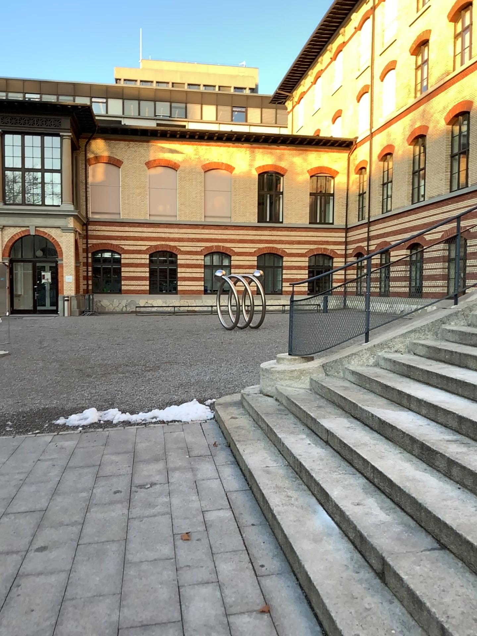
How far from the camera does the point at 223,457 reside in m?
4.69

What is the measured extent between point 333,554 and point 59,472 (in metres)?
2.48

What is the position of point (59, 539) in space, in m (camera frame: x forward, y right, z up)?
(3.36, -1.13, -1.45)

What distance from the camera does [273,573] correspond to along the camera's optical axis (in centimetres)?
291

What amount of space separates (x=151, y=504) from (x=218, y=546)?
32.9 inches

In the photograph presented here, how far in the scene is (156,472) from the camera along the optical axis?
4367 mm

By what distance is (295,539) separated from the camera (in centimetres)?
304

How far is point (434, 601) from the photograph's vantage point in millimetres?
2188

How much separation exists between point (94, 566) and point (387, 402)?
264cm

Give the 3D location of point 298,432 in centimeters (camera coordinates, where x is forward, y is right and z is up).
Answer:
(458, 53, -105)

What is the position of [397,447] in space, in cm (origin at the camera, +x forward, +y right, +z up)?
(365, 111, -94)

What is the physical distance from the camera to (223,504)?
3.80 meters

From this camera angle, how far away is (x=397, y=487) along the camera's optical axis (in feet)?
10.3

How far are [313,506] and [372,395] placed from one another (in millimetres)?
1623

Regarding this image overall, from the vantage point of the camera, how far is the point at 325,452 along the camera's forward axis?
4.00 meters

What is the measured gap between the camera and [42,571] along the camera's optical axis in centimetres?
300
